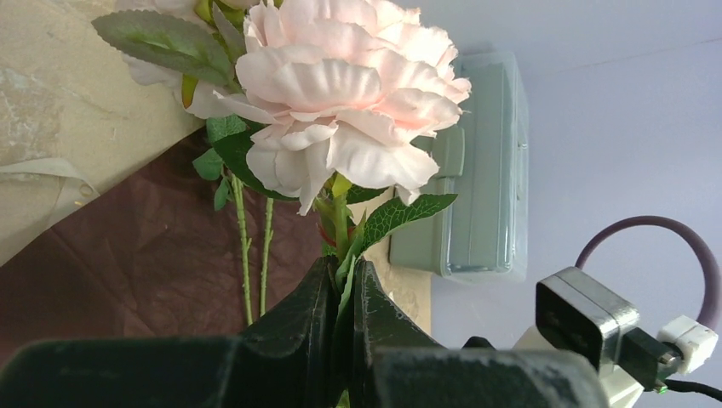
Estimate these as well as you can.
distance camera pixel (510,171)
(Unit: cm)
60.1 cm
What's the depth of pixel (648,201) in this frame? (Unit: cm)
68.9 cm
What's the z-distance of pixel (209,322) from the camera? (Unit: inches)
13.8 in
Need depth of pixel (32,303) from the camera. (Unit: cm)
22.5 cm
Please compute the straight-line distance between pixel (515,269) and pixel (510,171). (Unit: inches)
6.3 in
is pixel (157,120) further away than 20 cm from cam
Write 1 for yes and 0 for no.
1
